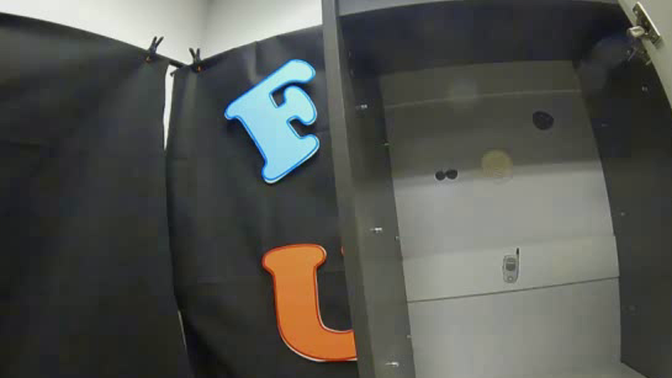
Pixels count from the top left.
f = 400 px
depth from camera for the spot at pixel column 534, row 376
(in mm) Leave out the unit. 447
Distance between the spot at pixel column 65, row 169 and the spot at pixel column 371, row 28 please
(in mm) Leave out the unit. 727
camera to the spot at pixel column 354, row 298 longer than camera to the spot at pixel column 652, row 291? no
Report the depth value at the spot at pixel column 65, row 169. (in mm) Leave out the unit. 745
